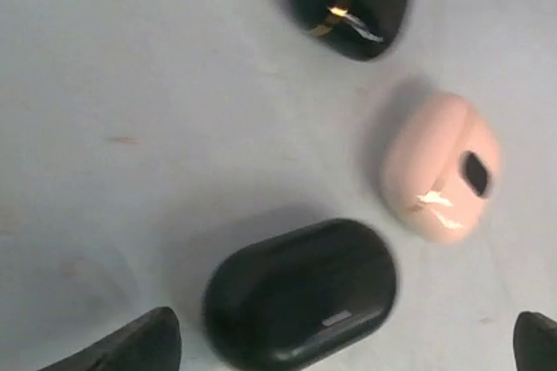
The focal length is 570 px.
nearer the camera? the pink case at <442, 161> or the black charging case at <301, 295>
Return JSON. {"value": "black charging case"}
